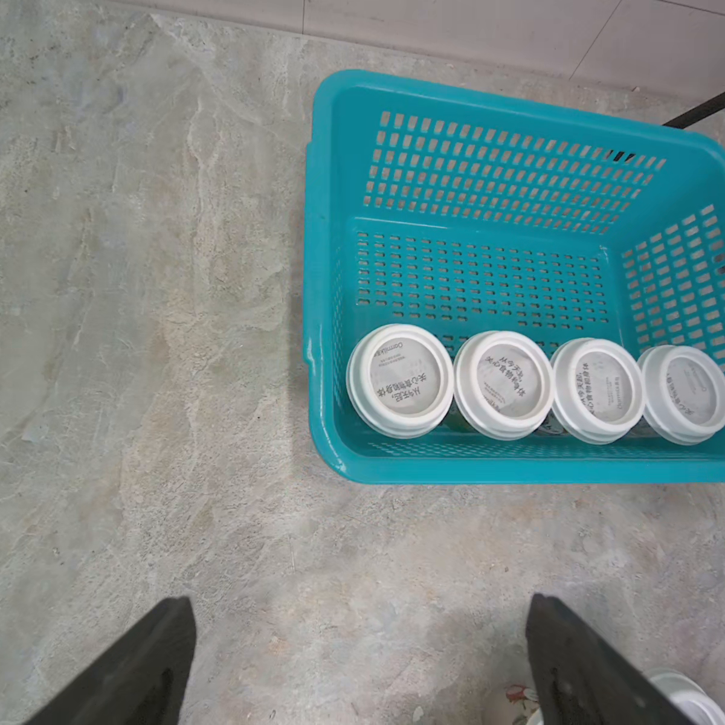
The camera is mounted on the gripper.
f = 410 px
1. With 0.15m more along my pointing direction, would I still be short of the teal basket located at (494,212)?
yes
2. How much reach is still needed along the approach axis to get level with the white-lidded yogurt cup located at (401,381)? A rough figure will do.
0.17m
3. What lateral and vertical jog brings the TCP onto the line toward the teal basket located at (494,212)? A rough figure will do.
0.12m to the right, 0.05m up
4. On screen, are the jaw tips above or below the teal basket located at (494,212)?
below
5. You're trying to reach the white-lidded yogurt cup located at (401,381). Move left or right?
right
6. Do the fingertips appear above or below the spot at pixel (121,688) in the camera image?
above
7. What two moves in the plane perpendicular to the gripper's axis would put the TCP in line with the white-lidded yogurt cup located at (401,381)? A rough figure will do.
0.02m to the right, 0.03m down
